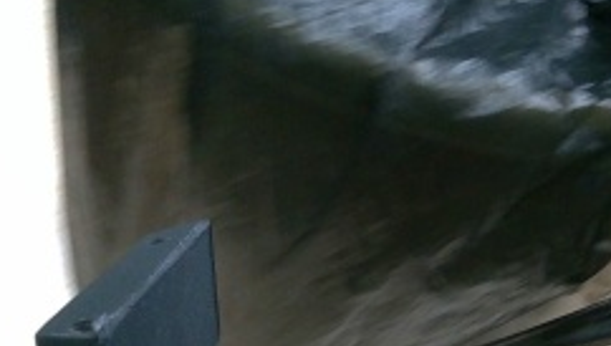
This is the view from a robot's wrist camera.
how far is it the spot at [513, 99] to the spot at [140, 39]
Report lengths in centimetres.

7.2 cm.

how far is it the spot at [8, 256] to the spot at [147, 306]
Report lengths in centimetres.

25.6 cm.

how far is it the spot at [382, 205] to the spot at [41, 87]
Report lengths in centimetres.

34.5 cm.

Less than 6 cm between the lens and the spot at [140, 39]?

No.

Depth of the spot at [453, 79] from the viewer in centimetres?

8.7 cm.

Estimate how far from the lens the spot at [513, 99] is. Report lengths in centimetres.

8.7 cm.

